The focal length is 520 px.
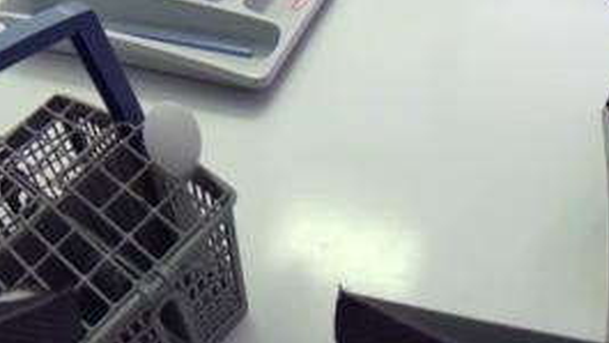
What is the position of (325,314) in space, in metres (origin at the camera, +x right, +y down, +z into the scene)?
(0.015, 0.093, 0.333)

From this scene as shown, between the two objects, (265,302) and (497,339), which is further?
(265,302)

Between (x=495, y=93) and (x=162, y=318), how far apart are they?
0.37 metres

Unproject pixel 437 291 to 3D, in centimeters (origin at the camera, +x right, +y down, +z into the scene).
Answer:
(9.3, 8.1, 34.3)

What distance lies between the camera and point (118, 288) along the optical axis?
9.00 inches

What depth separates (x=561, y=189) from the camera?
1.308 feet

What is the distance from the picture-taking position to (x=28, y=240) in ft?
0.73

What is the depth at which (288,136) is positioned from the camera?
1.441 feet

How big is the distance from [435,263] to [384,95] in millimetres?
178

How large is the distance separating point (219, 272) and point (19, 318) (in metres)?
0.21

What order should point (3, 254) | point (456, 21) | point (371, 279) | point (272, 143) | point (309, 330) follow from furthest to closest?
point (456, 21)
point (272, 143)
point (371, 279)
point (309, 330)
point (3, 254)

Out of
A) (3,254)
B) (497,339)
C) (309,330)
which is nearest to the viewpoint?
(497,339)

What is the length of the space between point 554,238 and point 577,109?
16.3 centimetres

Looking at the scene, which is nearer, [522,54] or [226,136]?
[226,136]

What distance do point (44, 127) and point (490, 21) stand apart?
1.590 feet

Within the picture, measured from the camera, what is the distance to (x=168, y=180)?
247mm

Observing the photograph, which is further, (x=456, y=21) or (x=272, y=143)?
(x=456, y=21)

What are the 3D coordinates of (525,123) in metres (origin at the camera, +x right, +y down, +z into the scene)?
(0.205, -0.043, 0.449)

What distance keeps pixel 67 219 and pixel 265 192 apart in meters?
0.20

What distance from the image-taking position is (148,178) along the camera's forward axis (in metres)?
0.26

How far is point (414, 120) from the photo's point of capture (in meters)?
0.45

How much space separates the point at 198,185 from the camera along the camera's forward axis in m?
0.26

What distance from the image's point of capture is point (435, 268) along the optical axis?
0.35 m
